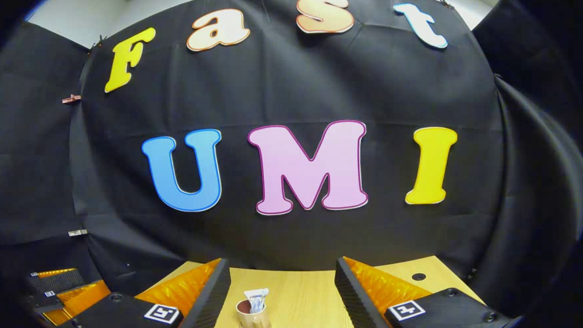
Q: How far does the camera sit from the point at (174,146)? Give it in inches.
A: 24.6 inches
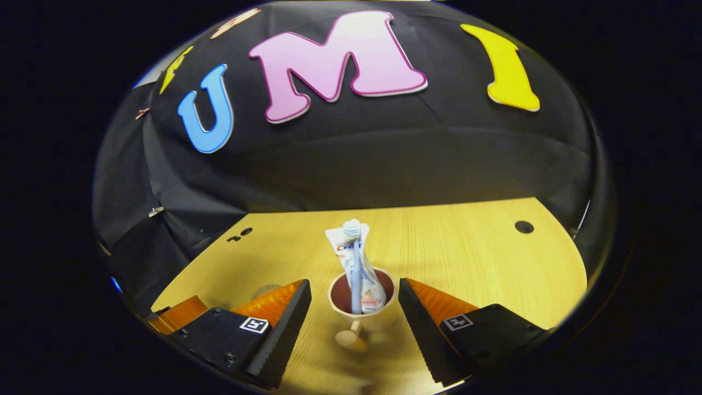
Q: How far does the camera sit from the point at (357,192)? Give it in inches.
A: 18.1 inches
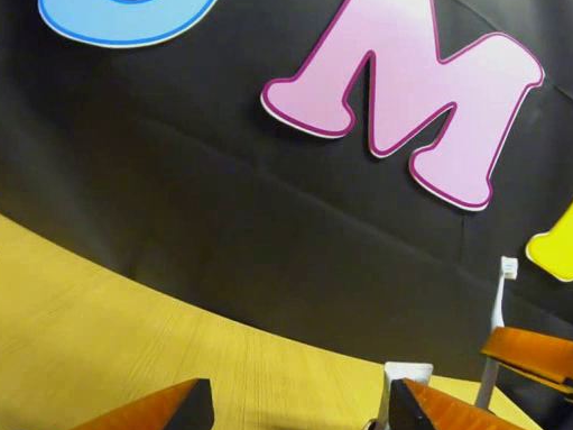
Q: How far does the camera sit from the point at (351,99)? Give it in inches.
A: 16.7 inches
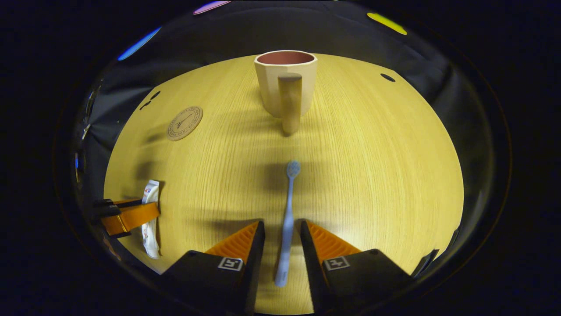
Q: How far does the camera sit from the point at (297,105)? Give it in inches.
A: 5.3 inches
